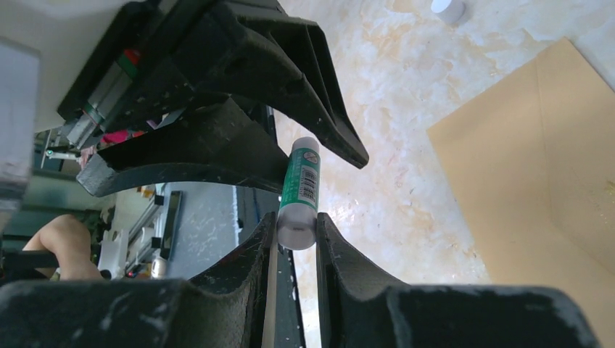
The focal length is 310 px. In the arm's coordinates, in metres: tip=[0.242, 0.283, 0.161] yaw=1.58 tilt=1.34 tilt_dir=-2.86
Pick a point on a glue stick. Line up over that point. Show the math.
Glue stick: at (297, 213)
Where the gripper would land: (446, 246)
Offset right in the image ~ 0.006 m, after correcting for the viewing angle (in raw pixels, the point is left of the landing spot)
Offset up in the image ~ 0.001 m
Image right, in the arm's axes = (cos(yaw), sin(yaw)) = (cos(1.58), sin(1.58)) = (-0.009, 1.000)
Image up, in the arm's axes = (-sin(yaw), cos(yaw)) = (-1.000, -0.009)
Move = offset right * image right + offset up * image up = 0.006 * (-0.009, 1.000) + 0.001 * (-1.000, -0.009) = (-0.001, 0.006) m
Target = tip + move = (0.242, 0.283) + (-0.001, 0.006) = (0.241, 0.289) m
Length of the move = sqrt((-0.001)**2 + 0.006**2) = 0.006 m
Lined up before moving (within 0.02 m)? 0.006 < 0.02, so yes
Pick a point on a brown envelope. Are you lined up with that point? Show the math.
Brown envelope: at (523, 143)
Where the gripper would land: (446, 246)
Offset right in the image ~ 0.067 m
Offset up in the image ~ 0.062 m
Image right, in the arm's axes = (cos(yaw), sin(yaw)) = (cos(1.58), sin(1.58)) = (-0.009, 1.000)
Image up, in the arm's axes = (-sin(yaw), cos(yaw)) = (-1.000, -0.009)
Move = offset right * image right + offset up * image up = 0.067 * (-0.009, 1.000) + 0.062 * (-1.000, -0.009) = (-0.063, 0.066) m
Target = tip + move = (0.242, 0.283) + (-0.063, 0.066) = (0.179, 0.349) m
Length of the move = sqrt((-0.063)**2 + 0.066**2) = 0.091 m
Lined up (within 0.02 m)? 0.091 >= 0.02, so no
